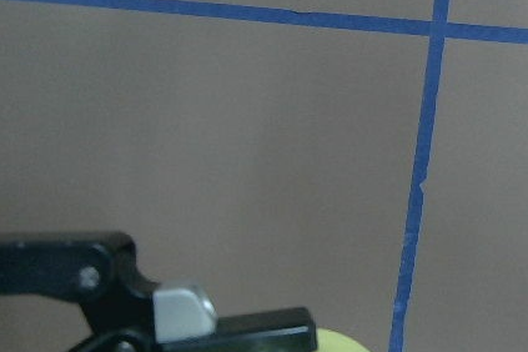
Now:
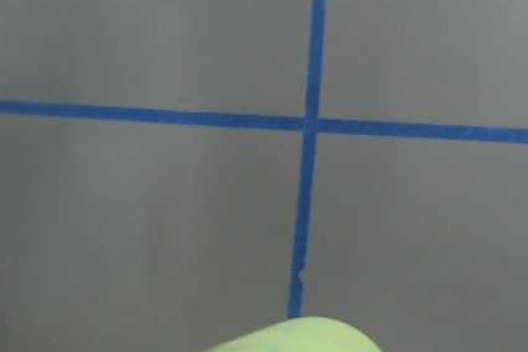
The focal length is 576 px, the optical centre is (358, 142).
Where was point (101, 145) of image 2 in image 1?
[210, 45]
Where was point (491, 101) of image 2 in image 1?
out of view
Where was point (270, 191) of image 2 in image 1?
[390, 99]
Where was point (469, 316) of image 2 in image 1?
out of view
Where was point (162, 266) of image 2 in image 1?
[271, 173]
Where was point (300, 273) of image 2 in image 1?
[419, 187]
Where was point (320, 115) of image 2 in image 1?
[449, 19]
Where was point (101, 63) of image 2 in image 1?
out of view
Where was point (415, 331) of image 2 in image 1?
out of view
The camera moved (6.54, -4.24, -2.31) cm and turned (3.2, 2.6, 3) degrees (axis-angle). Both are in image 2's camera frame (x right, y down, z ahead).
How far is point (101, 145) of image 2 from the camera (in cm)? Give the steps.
In image 1: (210, 45)
Lens distortion: small
With the camera's turn undone = (210, 45) rotated by (-3.2, -2.6, -3) degrees = (179, 85)
Parallax in x = 179 − 101 = 78 px
Pixels from centre = 179 − 358 = -179 px
Depth = (focal length × move right − pixels from centre × move ahead) / parallax = (576 × 6.54 − (-179) × (-2.31)) / 78 = (3767.04 − 413.49) / 78 = 3353.55 / 78 = 43.0 cm
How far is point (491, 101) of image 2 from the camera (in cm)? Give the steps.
In image 1: out of view, so can't triangulate
Depth by eye ≈ 38.6 cm
